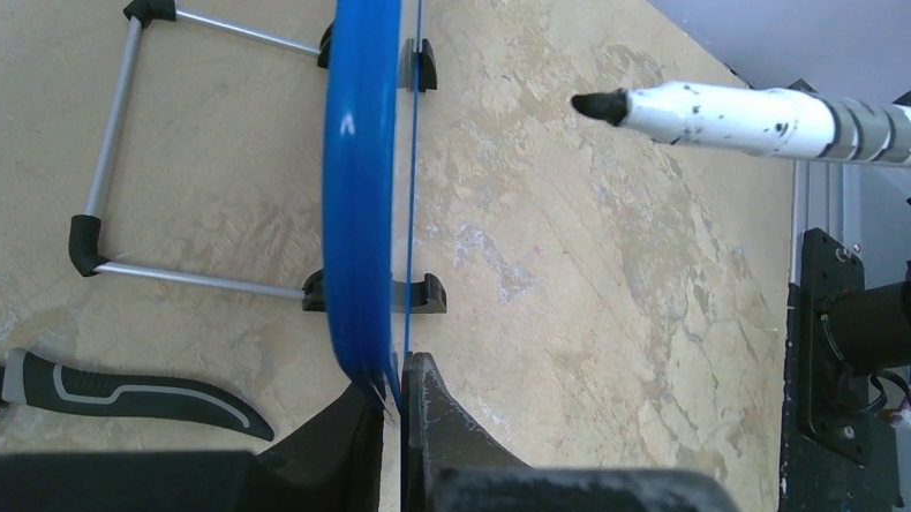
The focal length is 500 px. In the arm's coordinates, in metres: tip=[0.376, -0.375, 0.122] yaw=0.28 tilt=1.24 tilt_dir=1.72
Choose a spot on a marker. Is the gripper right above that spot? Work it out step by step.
Marker: pixel (776, 121)
Going straight down, the gripper lands at: (331, 406)
Gap right in the picture ≈ 0.018 m
Gap up in the picture ≈ 0.013 m
Picture right, in the arm's axes = (cos(yaw), sin(yaw)) = (cos(0.28), sin(0.28)) = (0.961, 0.276)
Picture up, in the arm's axes = (-sin(yaw), cos(yaw)) = (-0.276, 0.961)
Move = gap right × picture right + gap up × picture up = 0.018 × (0.961, 0.276) + 0.013 × (-0.276, 0.961) = (0.014, 0.017) m
New position = tip + move = (0.376, -0.375) + (0.014, 0.017) = (0.390, -0.358) m
Distance to move = √(0.014² + 0.017²) = 0.022 m
Lined up (within 0.02 m)? 0.022 ≥ 0.02, so no
